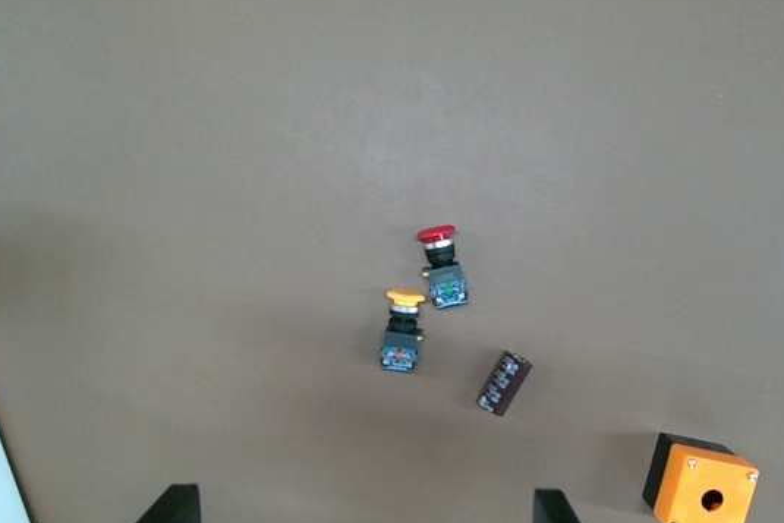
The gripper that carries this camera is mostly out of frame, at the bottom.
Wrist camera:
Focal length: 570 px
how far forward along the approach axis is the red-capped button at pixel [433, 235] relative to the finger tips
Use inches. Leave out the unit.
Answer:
15.7
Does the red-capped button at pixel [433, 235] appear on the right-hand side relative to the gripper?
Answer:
yes
